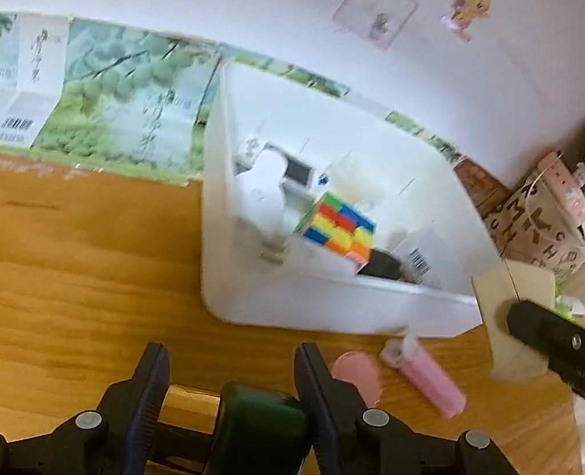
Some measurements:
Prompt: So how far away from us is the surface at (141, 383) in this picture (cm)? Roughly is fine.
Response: approximately 9 centimeters

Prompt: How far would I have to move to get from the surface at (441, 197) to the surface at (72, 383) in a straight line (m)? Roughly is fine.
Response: approximately 0.45 meters

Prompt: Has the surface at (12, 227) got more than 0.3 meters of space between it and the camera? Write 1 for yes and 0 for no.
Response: 0

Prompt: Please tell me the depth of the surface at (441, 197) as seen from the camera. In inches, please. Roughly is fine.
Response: approximately 17 inches

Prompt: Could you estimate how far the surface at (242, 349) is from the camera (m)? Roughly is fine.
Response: approximately 0.24 meters

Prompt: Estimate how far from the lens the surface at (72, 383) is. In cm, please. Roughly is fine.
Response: approximately 16 centimeters

